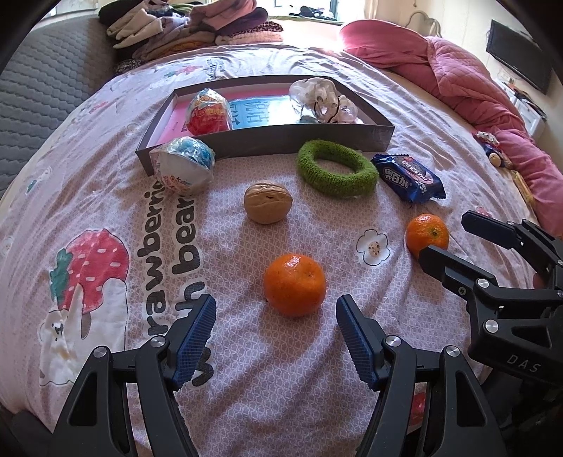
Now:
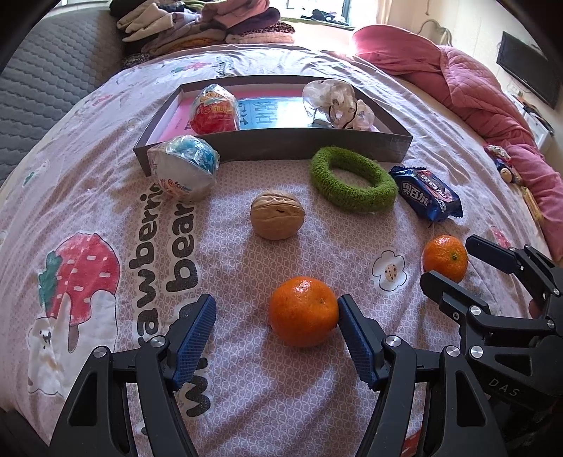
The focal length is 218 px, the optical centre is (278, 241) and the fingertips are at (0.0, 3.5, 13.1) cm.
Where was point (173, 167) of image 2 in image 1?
[175, 165]
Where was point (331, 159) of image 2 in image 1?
[316, 151]
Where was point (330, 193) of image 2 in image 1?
[315, 181]
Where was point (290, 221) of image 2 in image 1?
[279, 206]
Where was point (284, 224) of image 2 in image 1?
[274, 209]
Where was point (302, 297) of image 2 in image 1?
[292, 271]
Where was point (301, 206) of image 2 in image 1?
[288, 193]
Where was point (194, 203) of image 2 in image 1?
[194, 197]
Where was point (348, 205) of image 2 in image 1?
[331, 190]
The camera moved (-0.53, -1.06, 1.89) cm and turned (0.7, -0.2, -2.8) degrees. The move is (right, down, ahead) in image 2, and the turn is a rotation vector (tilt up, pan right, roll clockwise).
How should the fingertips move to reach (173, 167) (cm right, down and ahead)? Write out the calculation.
In image 1: (175, 165)
Lens distortion: too large to triangulate
Depth ≈ 12.5 cm
Right of the camera ≈ -6.9 cm
Down from the camera ≈ -4.8 cm
Offset = (right, down, depth) − fingertips = (-6.9, -4.8, 12.5) − (0.0, 3.5, 13.1) = (-6.9, -8.3, -0.6) cm
Between the fingers? no
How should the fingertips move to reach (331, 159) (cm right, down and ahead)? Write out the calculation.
In image 1: (316, 151)
Lens distortion: too large to triangulate
Depth ≈ 17.9 cm
Right of the camera ≈ 4.7 cm
Down from the camera ≈ -7.2 cm
Offset = (right, down, depth) − fingertips = (4.7, -7.2, 17.9) − (0.0, 3.5, 13.1) = (4.7, -10.7, 4.8) cm
Between the fingers? no
